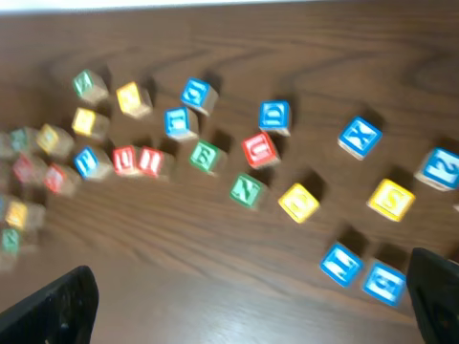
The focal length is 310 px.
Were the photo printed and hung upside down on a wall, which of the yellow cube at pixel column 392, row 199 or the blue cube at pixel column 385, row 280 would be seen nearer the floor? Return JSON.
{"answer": "the yellow cube"}
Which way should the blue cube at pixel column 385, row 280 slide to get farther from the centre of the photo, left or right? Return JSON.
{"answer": "right"}
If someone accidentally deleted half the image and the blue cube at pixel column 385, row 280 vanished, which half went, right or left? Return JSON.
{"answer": "right"}
